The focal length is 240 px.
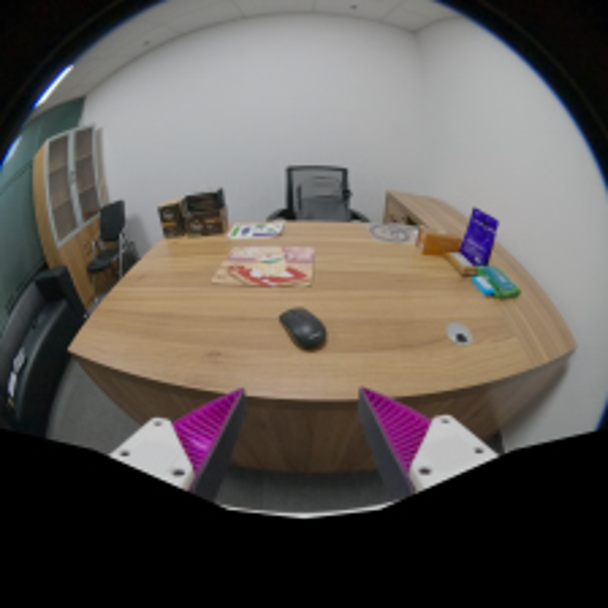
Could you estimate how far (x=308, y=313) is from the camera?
1.495 feet

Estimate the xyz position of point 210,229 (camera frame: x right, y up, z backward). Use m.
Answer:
(-0.352, 0.275, -0.811)

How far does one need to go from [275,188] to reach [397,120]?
122.5 centimetres

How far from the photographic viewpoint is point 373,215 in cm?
194.1

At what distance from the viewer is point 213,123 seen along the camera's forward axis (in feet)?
4.681

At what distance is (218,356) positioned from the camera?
40.1 centimetres

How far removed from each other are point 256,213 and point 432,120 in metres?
1.798

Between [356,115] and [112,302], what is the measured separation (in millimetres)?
1992

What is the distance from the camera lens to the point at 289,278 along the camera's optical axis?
58.9 cm

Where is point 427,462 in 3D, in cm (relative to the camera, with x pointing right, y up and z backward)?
(4.7, -6.1, -6.5)

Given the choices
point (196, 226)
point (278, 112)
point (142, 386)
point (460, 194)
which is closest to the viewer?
point (142, 386)

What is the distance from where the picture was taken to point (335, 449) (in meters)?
0.531

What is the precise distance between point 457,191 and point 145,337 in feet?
6.089

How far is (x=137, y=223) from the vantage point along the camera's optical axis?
1.937 meters

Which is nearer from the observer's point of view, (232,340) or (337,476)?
(232,340)

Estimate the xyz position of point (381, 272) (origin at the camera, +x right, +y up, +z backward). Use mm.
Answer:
(209, 82, -620)

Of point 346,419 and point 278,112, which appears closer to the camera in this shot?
point 346,419

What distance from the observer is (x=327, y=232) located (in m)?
0.831

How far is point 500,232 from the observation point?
0.893 meters

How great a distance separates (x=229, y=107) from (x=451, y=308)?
2.059 m

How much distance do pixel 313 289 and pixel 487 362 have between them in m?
0.433

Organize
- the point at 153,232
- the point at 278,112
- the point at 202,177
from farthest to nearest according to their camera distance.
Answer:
1. the point at 153,232
2. the point at 202,177
3. the point at 278,112
